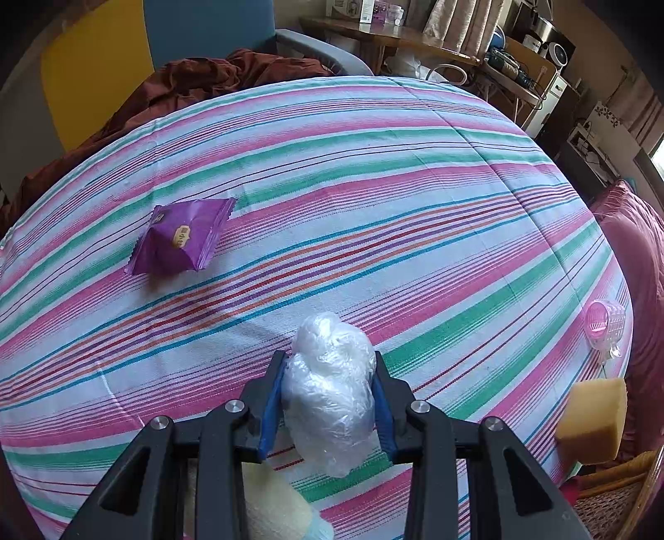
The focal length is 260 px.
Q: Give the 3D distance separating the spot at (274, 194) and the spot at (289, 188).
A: 0.012 m
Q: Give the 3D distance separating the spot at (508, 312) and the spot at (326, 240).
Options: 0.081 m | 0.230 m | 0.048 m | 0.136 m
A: 0.136 m
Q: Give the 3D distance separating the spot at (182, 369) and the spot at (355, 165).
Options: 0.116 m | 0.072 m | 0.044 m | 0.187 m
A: 0.187 m
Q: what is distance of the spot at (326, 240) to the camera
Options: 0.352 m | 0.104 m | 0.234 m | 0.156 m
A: 0.156 m
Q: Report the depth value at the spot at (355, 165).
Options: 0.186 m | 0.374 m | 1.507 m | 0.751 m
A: 0.186 m
